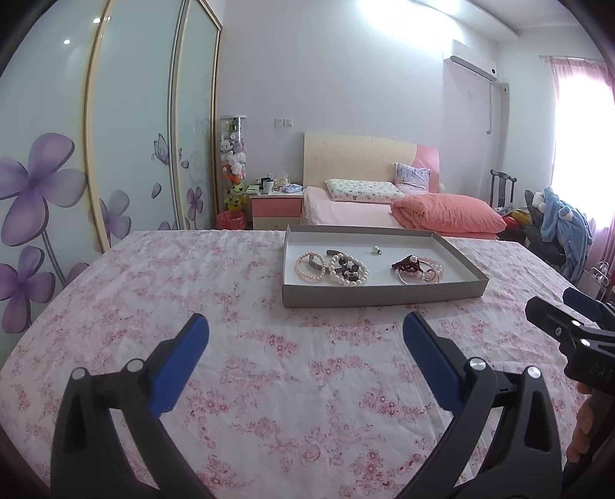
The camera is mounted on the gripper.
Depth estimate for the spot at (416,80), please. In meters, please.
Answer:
1.844 meters
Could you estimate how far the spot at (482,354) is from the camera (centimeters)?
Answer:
20.7 centimeters
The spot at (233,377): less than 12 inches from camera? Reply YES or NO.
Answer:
YES
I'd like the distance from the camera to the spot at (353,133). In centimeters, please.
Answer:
210.7 centimeters
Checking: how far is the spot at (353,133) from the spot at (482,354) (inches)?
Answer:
90.8 inches
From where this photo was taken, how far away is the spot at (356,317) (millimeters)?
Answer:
281 millimeters
